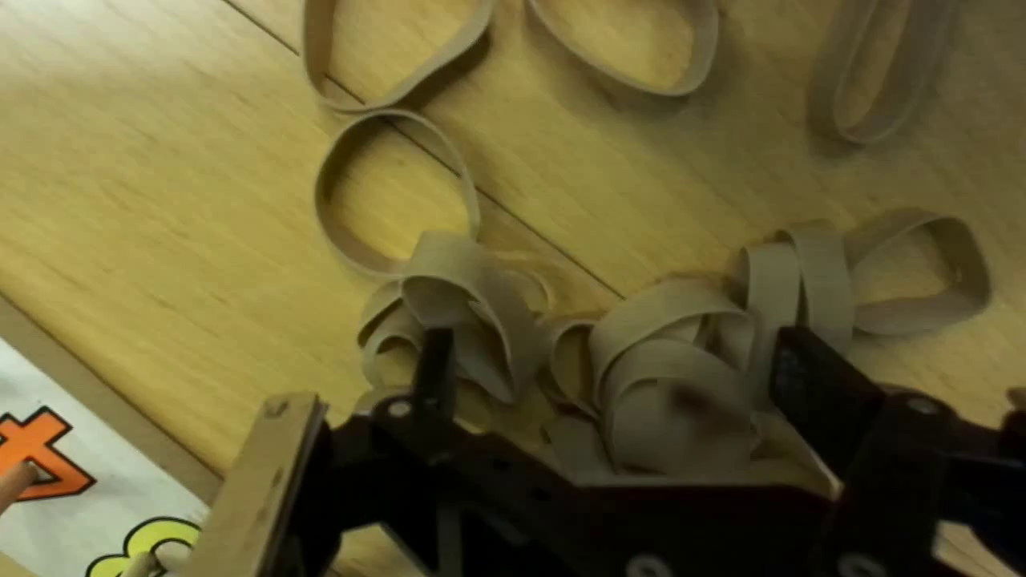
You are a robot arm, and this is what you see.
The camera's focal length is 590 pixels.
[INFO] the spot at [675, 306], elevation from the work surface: 1.8cm
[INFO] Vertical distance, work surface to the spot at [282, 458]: 6.9cm
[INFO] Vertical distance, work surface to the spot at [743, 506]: 8.6cm
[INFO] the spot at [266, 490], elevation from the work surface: 7.7cm
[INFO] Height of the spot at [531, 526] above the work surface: 9.2cm
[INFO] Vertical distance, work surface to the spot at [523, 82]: 0.0cm
